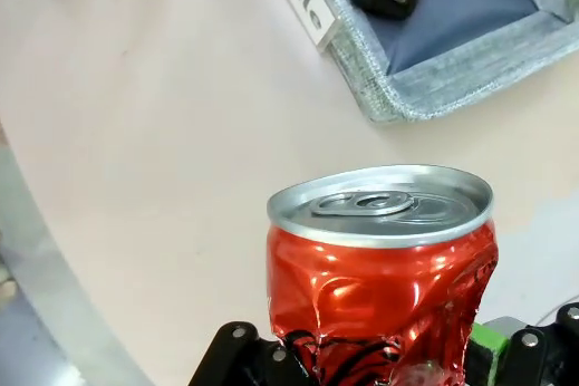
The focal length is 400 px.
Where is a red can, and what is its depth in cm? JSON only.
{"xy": [380, 259], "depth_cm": 9.4}
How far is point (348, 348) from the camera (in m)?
0.10
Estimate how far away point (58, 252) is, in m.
1.21
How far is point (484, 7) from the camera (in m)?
0.32
